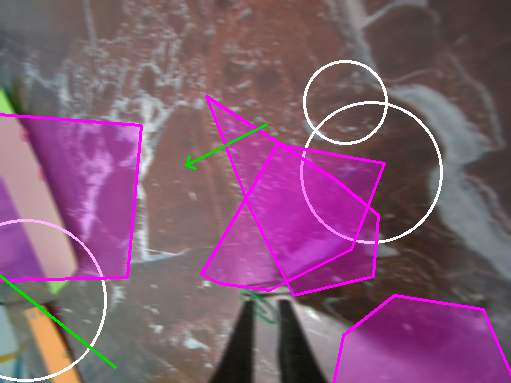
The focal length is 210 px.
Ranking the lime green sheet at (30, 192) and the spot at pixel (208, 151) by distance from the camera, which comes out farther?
the lime green sheet at (30, 192)
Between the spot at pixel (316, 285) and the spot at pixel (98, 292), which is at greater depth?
the spot at pixel (98, 292)
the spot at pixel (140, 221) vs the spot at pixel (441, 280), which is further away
the spot at pixel (140, 221)
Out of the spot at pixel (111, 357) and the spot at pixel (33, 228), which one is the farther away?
the spot at pixel (33, 228)
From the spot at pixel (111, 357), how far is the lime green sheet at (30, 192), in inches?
8 in
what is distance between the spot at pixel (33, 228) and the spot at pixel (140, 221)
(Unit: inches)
9 in
